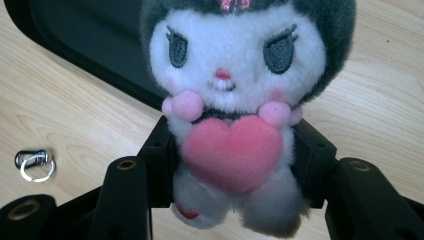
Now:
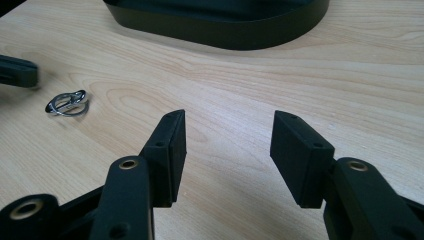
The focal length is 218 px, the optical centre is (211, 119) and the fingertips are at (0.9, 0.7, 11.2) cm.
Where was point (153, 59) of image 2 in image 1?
[100, 112]
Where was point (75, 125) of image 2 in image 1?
[50, 181]
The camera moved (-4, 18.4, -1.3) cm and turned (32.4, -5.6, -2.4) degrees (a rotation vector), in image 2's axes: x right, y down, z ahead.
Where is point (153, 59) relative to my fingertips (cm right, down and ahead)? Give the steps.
Same point in image 1: (100, 112)
Lens distortion: small
Without the rotation = (100, 112) rotated by (-32.4, 5.6, 2.4) degrees = (110, 240)
Parallax in y = 240 - 59 = 181 px
Pixels from centre = 240 - 119 = 121 px
Depth = (focal length × move down - pixels from centre × move ahead) / parallax = (218 × 18.4 - 121 × (-1.3)) / 181 = (4011.2 - (-157.3)) / 181 = 4168.5 / 181 = 23.0 cm
Right of the camera = (x - centre x) × depth / focal length = (153 - 211) × 23.0 / 218 = -6.1 cm
Down from the camera = (y - centre y) × depth / focal length = (59 - 119) × 23.0 / 218 = -6.3 cm
From the fingertips = (right, down, depth) - fingertips = (-6.1, -6.3, 23.0) - (0.9, 0.7, 11.2) = (-7.0, -7.0, 11.8) cm
Is that point where the fingertips would close? no
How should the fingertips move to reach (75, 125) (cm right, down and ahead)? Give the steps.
Same point in image 1: (50, 181)
Lens distortion: small
Without the rotation = (50, 181) rotated by (-32.4, 5.6, 2.4) degrees = (19, 338)
Parallax in y = 338 - 125 = 213 px
Pixels from centre = 338 - 119 = 219 px
Depth = (focal length × move down - pixels from centre × move ahead) / parallax = (218 × 18.4 - 219 × (-1.3)) / 213 = (4011.2 - (-284.7)) / 213 = 4295.9 / 213 = 20.2 cm
Right of the camera = (x - centre x) × depth / focal length = (75 - 211) × 20.2 / 218 = -12.6 cm
Down from the camera = (y - centre y) × depth / focal length = (125 - 119) × 20.2 / 218 = 0.6 cm
From the fingertips = (right, down, depth) - fingertips = (-12.6, 0.6, 20.2) - (0.9, 0.7, 11.2) = (-13.5, -0.1, 9.0) cm
Is that point where the fingertips would close? no
